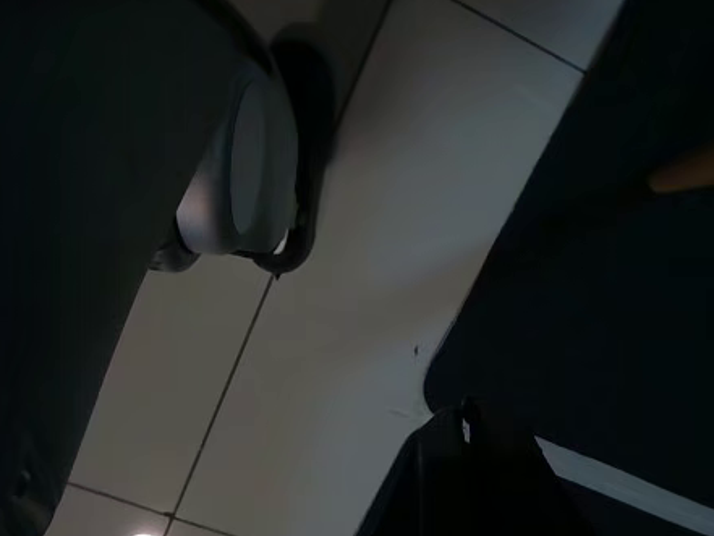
<question>So how far away from us is pixel (674,531) in this picture? Roughly is fine.</question>
<answer>70 cm</answer>
<question>Depth estimate for pixel (446,60), please. Roughly is fine.</question>
<answer>56 cm</answer>
<question>Which is further into the scene, pixel (446,457) or pixel (463,319)?</question>
<answer>pixel (463,319)</answer>
<question>Farther one, pixel (651,182) or pixel (151,472)?</question>
<answer>pixel (151,472)</answer>
<question>What's the distance to pixel (624,85) from the camera position? Roughly is fine.</question>
<answer>57 cm</answer>
<question>Estimate how far pixel (463,319) lies from pixel (624,85) in the physical scene. Roughly is fine.</question>
<answer>26 cm</answer>
